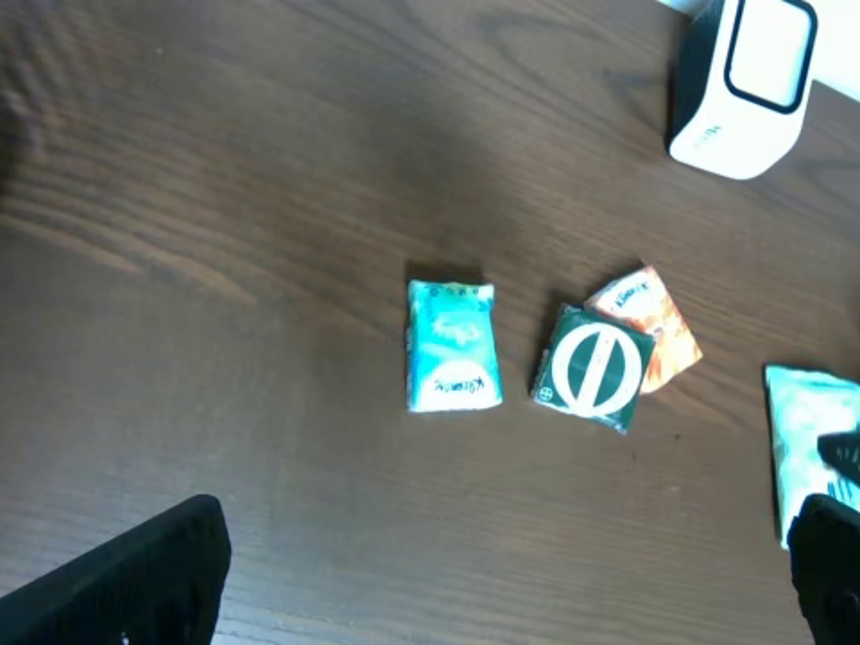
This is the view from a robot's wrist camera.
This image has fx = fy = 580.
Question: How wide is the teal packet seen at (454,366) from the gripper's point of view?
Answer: 4.8 cm.

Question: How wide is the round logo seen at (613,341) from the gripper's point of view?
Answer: 5.5 cm.

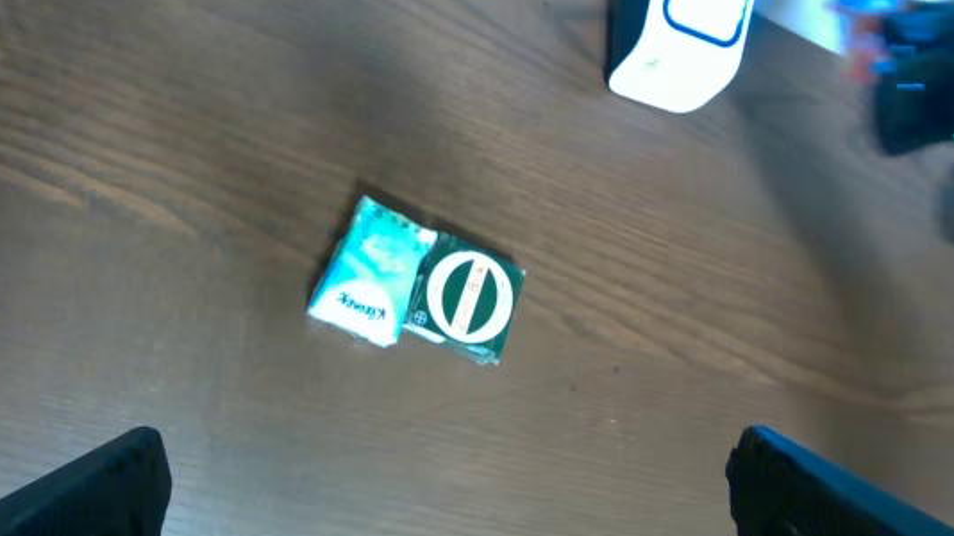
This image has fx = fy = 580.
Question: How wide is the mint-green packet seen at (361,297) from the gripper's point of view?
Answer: 4.8 cm.

